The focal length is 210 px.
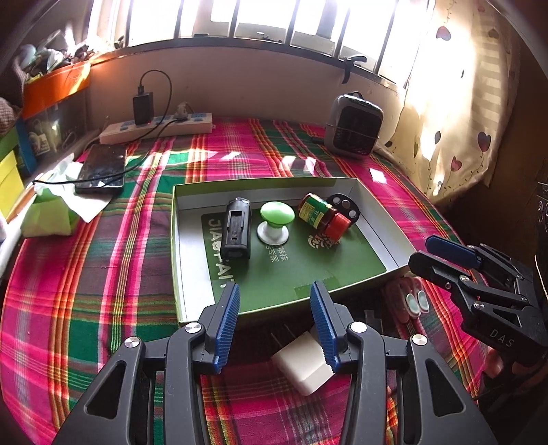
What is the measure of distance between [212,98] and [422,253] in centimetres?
54.3

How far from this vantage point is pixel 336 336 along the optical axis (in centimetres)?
7.3

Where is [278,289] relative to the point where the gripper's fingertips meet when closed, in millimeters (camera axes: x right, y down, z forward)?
(5, 15, 50)

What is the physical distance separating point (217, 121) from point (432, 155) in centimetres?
61.9

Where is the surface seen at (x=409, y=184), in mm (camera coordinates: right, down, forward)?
(326, -115, 421)

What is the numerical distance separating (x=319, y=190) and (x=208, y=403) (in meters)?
0.265

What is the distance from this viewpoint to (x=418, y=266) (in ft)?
0.437

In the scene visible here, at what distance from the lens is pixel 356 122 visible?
1.202ft

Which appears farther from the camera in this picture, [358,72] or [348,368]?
[358,72]

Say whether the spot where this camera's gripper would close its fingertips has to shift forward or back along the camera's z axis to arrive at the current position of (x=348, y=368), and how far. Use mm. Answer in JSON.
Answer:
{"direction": "back", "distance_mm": 67}

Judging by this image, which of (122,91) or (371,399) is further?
(122,91)

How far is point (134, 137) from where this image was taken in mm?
330

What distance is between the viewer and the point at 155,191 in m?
0.233

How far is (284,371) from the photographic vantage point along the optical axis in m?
0.123

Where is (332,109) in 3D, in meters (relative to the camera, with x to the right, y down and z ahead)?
(0.122, -0.253, 0.371)

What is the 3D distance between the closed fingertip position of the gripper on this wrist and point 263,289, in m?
0.050

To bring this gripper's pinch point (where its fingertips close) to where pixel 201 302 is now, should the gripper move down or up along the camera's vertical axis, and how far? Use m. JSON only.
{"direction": "down", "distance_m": 0.022}

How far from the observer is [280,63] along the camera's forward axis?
0.406 m

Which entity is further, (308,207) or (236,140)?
(236,140)

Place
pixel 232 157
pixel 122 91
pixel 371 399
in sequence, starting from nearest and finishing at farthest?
pixel 371 399 → pixel 232 157 → pixel 122 91

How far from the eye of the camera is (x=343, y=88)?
1.547ft

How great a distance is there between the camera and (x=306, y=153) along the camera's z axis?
395mm

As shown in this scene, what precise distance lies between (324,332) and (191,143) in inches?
14.74

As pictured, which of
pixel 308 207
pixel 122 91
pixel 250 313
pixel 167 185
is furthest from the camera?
pixel 122 91

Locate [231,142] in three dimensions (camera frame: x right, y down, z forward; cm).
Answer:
(-8.0, -17.2, 37.3)

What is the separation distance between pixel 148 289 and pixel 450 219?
3.687 ft

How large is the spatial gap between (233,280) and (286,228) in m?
0.085
